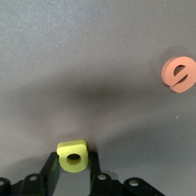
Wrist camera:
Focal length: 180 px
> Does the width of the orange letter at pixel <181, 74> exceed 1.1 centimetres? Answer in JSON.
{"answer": true}
